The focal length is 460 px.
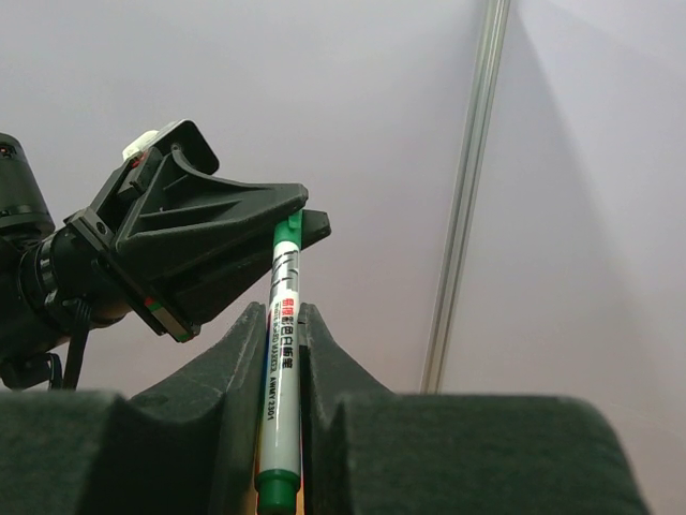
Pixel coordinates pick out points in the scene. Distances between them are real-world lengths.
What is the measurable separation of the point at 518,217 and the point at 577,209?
4.04 inches

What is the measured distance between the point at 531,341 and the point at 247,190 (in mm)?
726

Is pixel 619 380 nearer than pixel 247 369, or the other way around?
pixel 247 369

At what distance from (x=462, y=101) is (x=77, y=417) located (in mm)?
890

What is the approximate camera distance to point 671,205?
65.8cm

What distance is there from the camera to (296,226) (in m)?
0.186

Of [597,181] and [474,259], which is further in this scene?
[474,259]

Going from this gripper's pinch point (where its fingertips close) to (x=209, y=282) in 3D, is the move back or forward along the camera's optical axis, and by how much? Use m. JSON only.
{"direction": "forward", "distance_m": 0.053}

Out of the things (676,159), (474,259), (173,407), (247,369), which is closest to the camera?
(173,407)

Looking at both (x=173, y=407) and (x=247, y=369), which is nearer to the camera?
(x=173, y=407)

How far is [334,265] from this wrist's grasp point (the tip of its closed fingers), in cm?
64.8

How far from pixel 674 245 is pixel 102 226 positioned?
2.348 feet

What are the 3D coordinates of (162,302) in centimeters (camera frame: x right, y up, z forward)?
(-8.2, -2.0, 20.2)

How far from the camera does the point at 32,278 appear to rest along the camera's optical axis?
226mm

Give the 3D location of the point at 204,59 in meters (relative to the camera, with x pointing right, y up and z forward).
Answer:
(-0.207, 0.295, 0.667)

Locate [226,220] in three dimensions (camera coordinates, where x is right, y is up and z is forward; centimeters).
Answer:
(-4.8, 1.5, 18.8)

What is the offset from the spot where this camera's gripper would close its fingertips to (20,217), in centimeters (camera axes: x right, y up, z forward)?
(-15.7, 4.1, 8.8)

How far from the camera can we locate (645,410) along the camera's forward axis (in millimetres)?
675

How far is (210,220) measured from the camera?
20.3 centimetres

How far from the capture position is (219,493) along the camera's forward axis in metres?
0.064

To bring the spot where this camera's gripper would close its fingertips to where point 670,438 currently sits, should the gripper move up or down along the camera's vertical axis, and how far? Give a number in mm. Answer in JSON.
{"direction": "down", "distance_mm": 222}

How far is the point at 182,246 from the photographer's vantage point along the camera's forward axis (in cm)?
18.7

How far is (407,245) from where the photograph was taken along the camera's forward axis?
0.871 metres

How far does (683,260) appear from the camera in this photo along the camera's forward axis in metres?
0.645

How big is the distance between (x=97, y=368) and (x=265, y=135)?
0.419 metres

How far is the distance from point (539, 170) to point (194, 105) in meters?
0.577

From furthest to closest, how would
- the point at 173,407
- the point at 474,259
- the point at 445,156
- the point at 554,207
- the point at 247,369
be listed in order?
the point at 474,259
the point at 445,156
the point at 554,207
the point at 247,369
the point at 173,407
